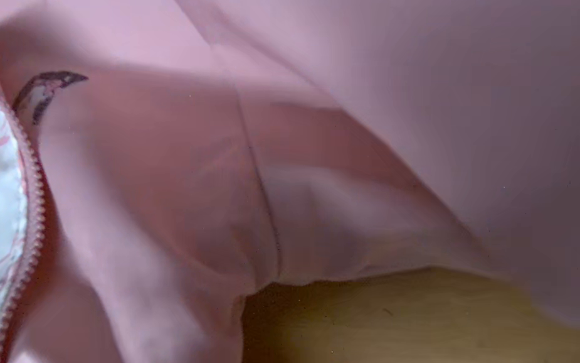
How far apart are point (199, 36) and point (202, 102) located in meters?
0.022

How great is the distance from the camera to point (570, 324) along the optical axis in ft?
0.445

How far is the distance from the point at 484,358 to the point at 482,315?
0.012m

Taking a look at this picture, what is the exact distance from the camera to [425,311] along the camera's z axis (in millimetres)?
147

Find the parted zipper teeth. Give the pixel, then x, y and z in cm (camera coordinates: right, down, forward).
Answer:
(24, 256), at (-7.4, 1.9, 10.3)

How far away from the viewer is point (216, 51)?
0.151 metres

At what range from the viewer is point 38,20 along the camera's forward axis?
0.166 meters

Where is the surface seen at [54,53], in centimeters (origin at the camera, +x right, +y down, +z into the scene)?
(-9.8, -5.1, 16.5)

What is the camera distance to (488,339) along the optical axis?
0.141 meters

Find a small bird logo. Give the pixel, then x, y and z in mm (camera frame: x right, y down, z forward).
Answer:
(46, 93), at (-89, -31, 143)

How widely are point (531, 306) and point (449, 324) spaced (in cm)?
2.1

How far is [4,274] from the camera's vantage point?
0.332 feet

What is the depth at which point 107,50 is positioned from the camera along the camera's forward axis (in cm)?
16.0

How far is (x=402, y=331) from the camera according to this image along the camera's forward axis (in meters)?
0.148

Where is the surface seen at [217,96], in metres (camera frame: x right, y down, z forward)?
(-0.026, -0.027, 0.149)
